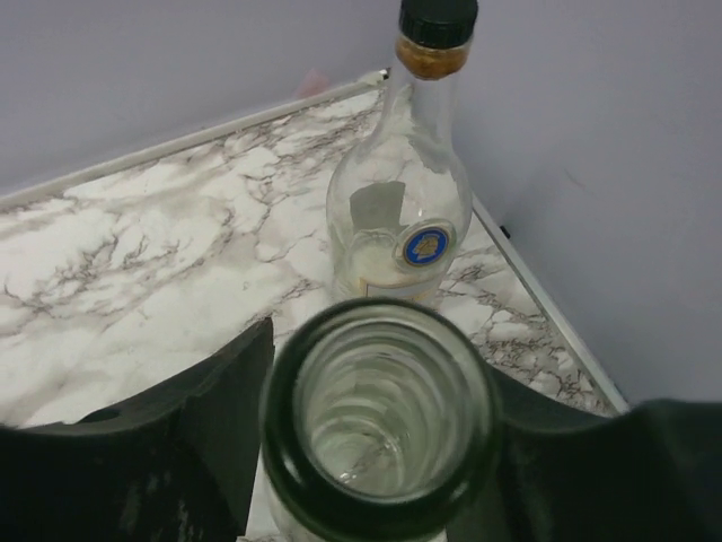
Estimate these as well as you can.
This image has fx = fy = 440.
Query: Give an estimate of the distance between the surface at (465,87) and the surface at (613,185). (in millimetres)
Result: 185 millimeters
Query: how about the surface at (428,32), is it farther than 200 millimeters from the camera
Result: No
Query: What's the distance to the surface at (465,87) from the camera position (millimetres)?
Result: 434 millimeters
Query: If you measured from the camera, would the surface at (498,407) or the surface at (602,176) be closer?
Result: The surface at (498,407)
